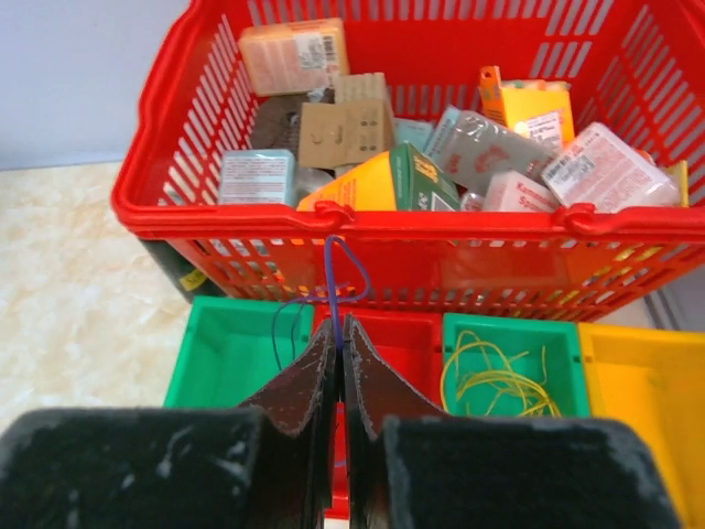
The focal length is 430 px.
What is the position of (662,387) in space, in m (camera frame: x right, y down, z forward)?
(0.314, 0.121, 0.432)

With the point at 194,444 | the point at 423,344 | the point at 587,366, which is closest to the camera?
the point at 194,444

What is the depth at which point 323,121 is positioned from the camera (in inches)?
16.84

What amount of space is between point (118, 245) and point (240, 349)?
23.3cm

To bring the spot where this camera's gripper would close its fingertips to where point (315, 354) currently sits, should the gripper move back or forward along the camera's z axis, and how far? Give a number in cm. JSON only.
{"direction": "back", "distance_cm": 4.2}

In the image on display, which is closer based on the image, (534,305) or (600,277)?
(600,277)

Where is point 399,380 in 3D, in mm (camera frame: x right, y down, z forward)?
(10, 24, 92)

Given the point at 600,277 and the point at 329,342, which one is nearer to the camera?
the point at 329,342

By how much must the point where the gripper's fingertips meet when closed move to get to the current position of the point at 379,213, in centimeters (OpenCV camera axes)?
(2.1, -5.5, 12.3)

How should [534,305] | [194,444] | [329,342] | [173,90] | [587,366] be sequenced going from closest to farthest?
[194,444] → [329,342] → [173,90] → [587,366] → [534,305]

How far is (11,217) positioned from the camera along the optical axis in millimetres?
589

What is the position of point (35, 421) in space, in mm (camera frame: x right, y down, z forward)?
(-25, 12, 34)

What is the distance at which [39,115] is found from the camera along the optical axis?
57.4cm

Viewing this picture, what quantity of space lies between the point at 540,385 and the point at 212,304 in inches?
13.34

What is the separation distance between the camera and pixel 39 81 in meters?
0.53

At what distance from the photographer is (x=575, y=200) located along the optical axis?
0.38 m

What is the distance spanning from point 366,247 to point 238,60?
0.29 m

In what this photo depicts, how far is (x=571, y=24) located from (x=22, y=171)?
749mm

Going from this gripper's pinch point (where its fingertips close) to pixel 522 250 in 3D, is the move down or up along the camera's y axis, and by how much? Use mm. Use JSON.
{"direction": "up", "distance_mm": 33}

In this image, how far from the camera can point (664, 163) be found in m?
0.37

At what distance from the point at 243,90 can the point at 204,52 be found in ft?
0.28

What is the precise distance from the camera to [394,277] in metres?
0.36

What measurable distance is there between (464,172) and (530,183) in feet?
0.22

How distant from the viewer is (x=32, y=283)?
0.54 metres

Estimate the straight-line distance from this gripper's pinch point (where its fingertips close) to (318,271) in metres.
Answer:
0.21

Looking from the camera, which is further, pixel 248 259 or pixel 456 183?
pixel 456 183

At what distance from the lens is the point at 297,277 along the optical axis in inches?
14.76
